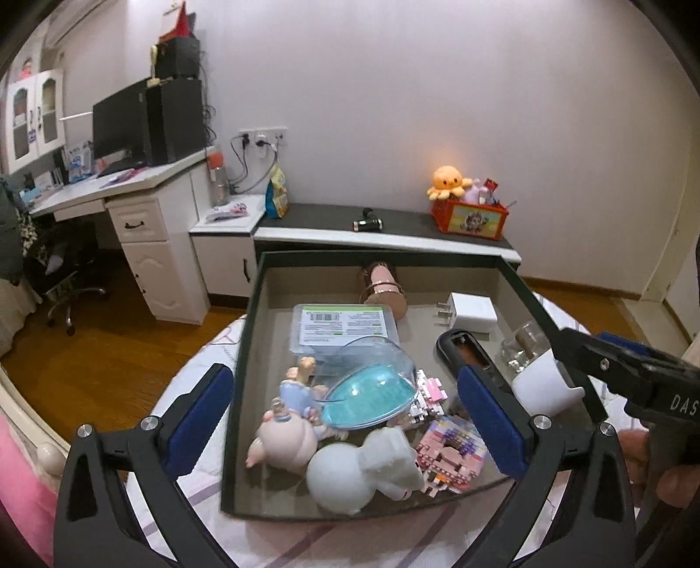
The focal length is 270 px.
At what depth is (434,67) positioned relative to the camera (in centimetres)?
85.4

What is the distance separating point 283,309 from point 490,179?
1.341 meters

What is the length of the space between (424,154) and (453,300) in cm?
110.7

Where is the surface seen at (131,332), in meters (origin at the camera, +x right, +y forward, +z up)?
(-1.093, 1.064, -0.232)

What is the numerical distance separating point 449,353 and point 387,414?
10.3 cm

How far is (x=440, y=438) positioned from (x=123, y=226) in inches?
47.37

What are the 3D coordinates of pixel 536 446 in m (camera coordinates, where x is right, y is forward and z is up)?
(0.057, 0.054, -0.047)

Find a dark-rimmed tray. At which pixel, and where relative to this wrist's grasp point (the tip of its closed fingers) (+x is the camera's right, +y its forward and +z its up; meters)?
(242, 372), offset (-0.067, 0.035, -0.022)

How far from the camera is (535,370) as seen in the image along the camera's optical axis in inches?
6.51

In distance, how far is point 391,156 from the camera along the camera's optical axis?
114.7 centimetres

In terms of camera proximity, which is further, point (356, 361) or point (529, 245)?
point (529, 245)

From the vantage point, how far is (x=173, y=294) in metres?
1.042

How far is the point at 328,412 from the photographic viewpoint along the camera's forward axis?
0.164 m

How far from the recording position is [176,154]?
87.2cm

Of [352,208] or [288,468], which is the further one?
[352,208]

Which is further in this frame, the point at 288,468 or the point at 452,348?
the point at 452,348

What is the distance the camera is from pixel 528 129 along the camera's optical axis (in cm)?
95.8

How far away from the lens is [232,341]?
24.4cm
